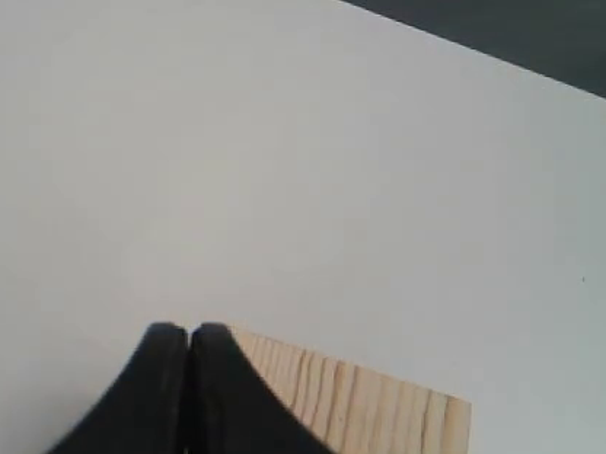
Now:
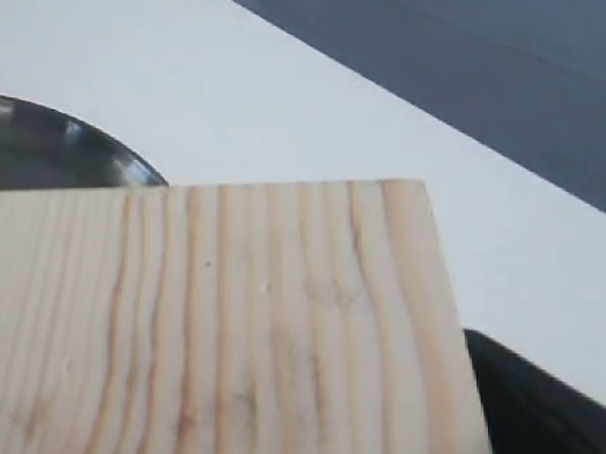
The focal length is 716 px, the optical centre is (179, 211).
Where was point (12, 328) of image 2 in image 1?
out of view
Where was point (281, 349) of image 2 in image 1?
moved
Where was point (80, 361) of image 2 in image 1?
out of view
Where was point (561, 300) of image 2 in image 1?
[189, 43]
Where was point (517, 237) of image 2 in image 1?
out of view
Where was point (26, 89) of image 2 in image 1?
out of view
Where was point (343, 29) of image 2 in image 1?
out of view
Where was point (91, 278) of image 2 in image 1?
out of view
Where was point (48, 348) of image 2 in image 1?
out of view
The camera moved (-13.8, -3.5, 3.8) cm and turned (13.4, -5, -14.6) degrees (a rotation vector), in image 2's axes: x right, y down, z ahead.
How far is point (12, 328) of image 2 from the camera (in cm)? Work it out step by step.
In image 1: out of view, so can't triangulate
Estimated depth ~ 9.5 cm
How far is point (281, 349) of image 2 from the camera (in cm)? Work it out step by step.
In image 1: it moved, so can't triangulate
Estimated depth ~ 8.7 cm
